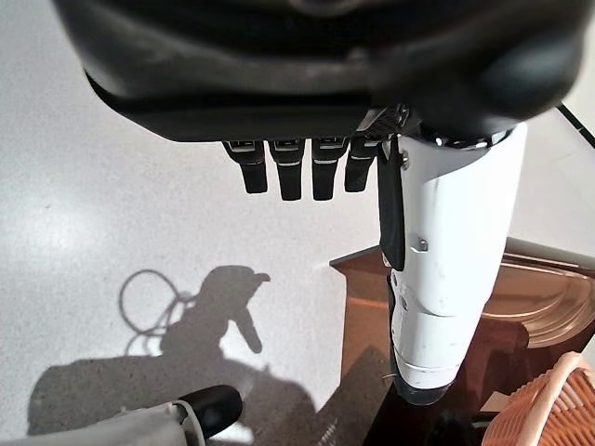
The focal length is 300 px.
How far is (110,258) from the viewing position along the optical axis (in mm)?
458

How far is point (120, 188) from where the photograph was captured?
50.8 centimetres

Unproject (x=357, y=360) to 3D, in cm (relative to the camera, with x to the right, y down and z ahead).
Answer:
(9.0, 24.7, 52.0)

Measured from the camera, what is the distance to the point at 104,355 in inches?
16.04

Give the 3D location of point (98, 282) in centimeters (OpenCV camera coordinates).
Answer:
(-30.3, 9.5, 43.9)

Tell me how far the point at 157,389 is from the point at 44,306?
19.1 centimetres

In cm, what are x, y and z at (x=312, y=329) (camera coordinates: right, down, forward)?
(1.3, 19.1, 51.5)

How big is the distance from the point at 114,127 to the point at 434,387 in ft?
2.098

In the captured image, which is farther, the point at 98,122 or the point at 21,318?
the point at 98,122

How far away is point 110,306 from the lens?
43.3cm

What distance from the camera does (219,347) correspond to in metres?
0.458

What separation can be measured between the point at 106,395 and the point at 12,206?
12.07 inches

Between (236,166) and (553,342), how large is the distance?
0.577 metres

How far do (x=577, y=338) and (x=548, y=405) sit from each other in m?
0.258

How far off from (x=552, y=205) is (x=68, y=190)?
3.794 ft

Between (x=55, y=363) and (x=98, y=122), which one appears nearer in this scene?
(x=55, y=363)

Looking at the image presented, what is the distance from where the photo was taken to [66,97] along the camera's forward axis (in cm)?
55.0

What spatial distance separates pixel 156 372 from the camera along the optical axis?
42.0 cm

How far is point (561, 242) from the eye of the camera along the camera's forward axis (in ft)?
2.638

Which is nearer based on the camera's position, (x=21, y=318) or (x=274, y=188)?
(x=21, y=318)

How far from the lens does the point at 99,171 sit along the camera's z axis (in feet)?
1.672
